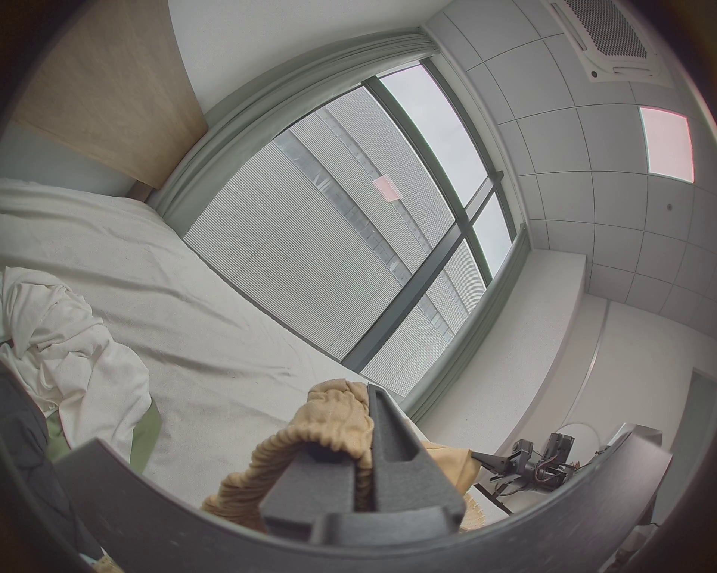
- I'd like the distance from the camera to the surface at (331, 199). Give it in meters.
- 1.132m
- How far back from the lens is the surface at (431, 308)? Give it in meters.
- 1.563m
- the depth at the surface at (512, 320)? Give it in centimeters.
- 173.0cm
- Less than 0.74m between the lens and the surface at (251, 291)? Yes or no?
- no
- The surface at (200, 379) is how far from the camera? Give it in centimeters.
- 28.4cm
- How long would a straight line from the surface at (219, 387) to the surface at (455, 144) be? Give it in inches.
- 89.2in
